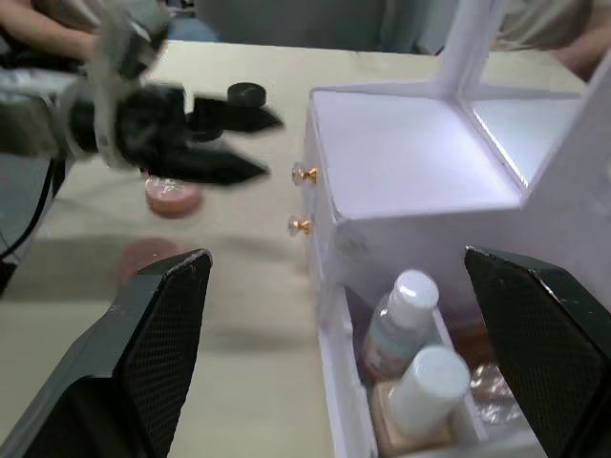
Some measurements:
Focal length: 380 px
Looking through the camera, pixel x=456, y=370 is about 15.4 cm away.
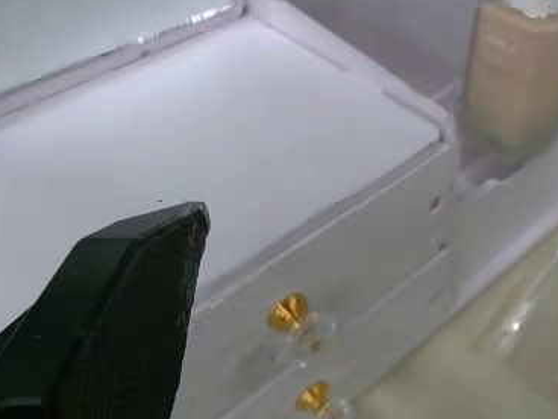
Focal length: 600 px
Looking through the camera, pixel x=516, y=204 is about 27.1 cm away.
